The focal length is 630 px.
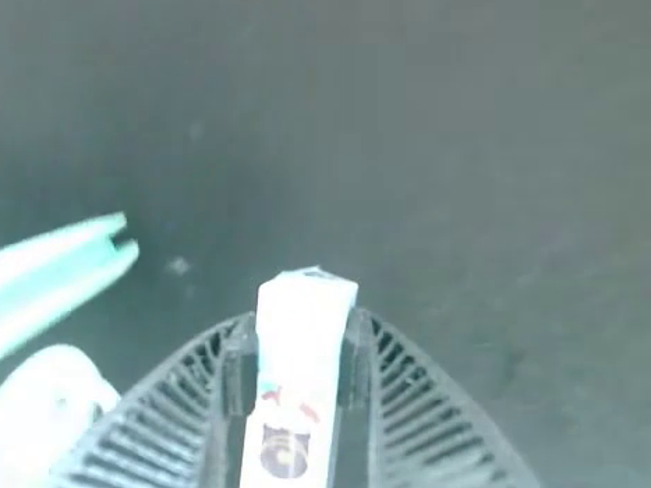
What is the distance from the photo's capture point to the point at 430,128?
0.796 ft

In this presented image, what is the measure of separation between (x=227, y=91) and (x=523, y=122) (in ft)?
0.40

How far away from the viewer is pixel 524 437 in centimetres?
21.8

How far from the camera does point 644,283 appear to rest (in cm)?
21.5

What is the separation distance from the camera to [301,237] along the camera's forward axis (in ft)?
0.82

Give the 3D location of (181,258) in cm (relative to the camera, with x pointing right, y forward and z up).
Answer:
(-6.0, 26.5, -0.6)

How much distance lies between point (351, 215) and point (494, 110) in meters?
0.07

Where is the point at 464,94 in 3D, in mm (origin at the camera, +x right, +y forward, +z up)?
(53, 241, 57)

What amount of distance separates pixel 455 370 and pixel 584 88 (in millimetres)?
113

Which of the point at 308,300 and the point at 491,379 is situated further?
the point at 491,379

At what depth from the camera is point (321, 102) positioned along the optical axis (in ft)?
0.84

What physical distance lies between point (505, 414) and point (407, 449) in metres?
0.14

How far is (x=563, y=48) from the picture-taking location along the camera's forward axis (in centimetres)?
23.3

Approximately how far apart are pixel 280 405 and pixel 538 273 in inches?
5.05

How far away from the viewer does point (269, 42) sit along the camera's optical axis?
0.26 m

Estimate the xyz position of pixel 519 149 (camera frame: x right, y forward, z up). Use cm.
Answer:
(7.2, 23.3, 3.5)

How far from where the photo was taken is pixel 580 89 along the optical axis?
0.753 feet

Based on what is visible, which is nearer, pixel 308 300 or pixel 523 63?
pixel 308 300

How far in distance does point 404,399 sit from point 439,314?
12.9 centimetres

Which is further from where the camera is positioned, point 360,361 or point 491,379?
point 491,379

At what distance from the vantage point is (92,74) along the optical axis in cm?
27.5
